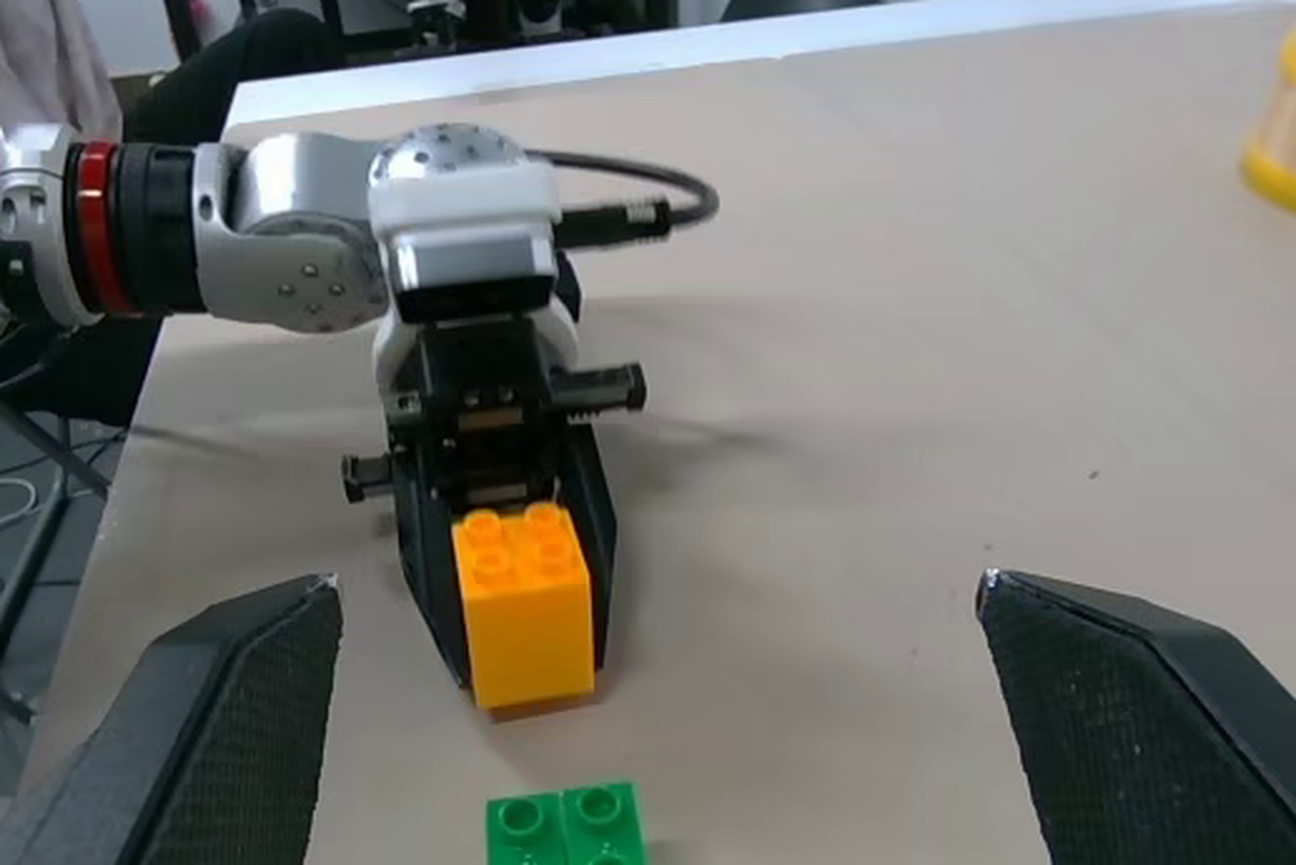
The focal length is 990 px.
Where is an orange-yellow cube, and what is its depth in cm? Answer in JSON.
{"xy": [520, 565], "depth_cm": 26.5}
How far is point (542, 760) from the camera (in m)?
0.27
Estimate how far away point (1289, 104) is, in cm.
49.9
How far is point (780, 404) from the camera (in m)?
0.38
